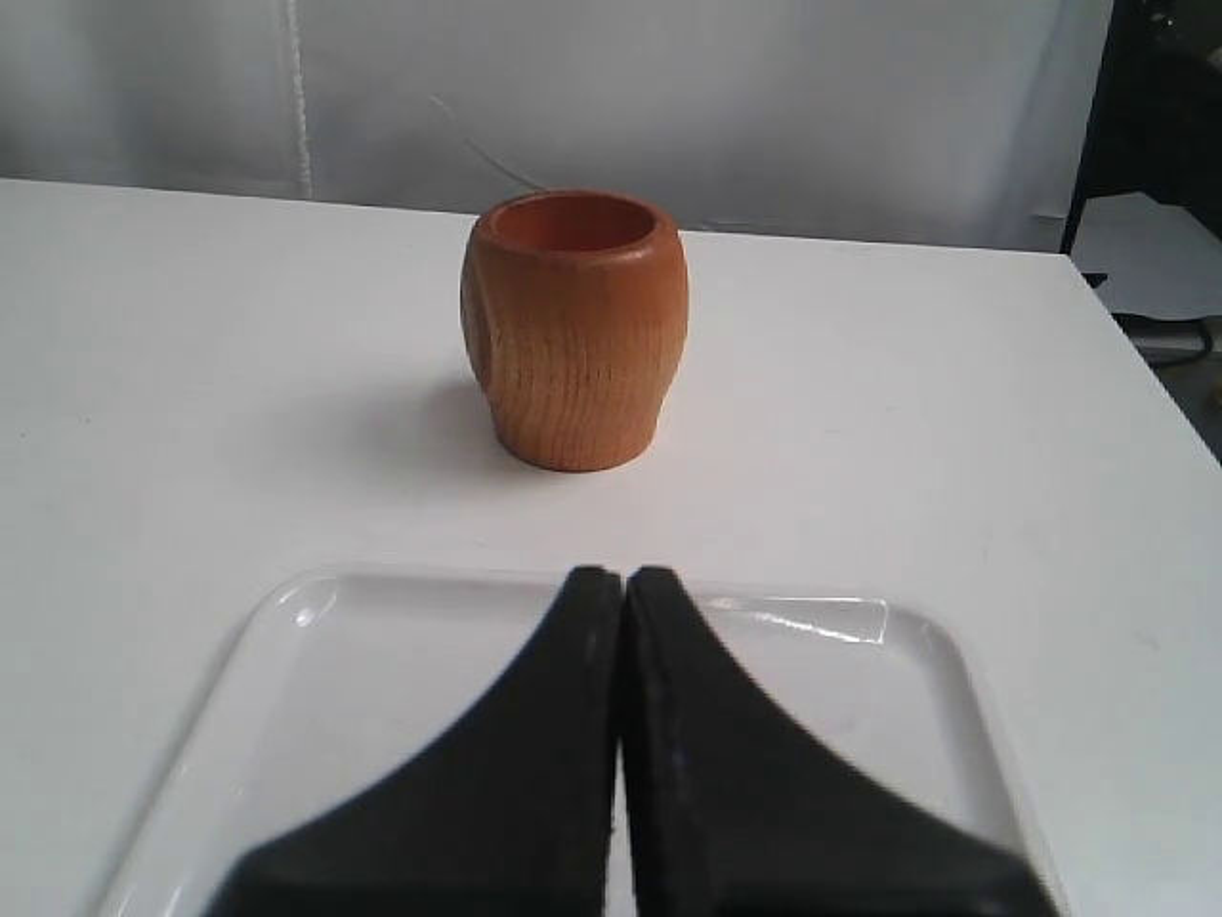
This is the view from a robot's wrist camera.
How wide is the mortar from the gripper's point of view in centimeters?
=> 10.0
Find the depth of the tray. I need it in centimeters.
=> 34.9
